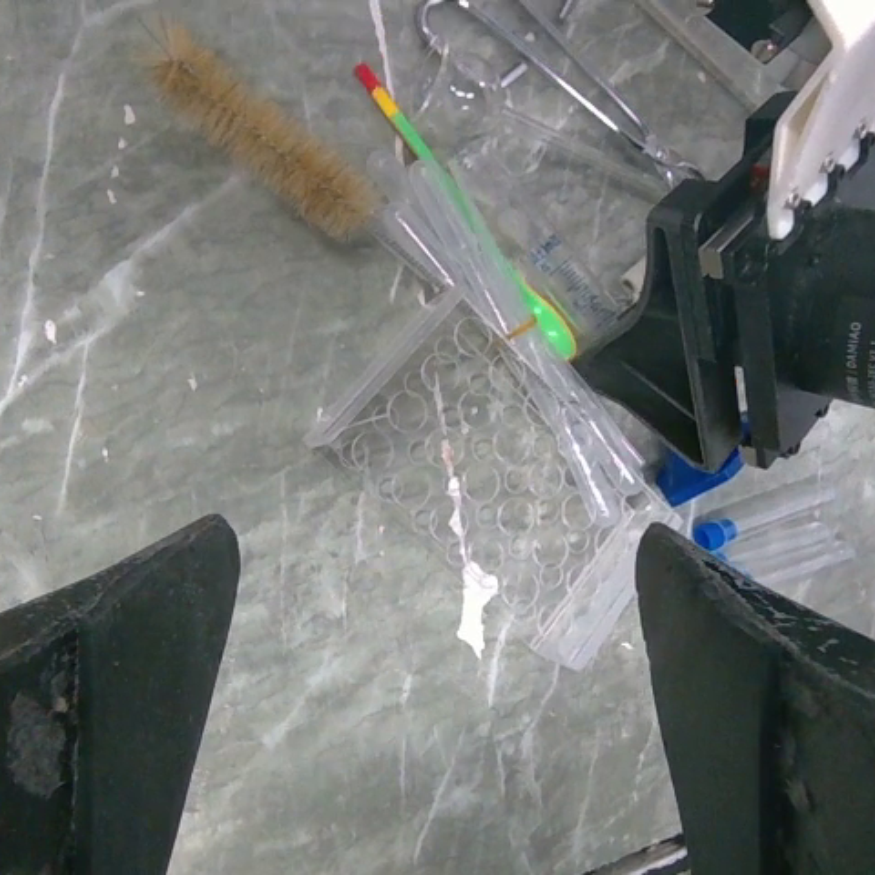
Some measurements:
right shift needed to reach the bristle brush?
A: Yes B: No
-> B
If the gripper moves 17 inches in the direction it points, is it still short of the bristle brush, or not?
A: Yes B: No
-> B
